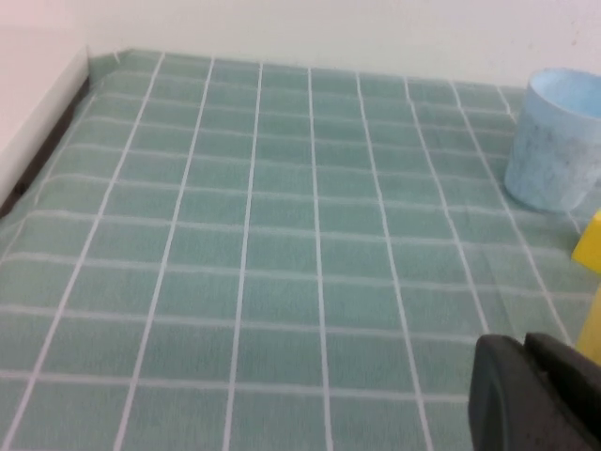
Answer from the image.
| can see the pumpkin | nope |
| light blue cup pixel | (562, 140) |
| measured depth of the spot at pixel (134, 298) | 31.7 centimeters |
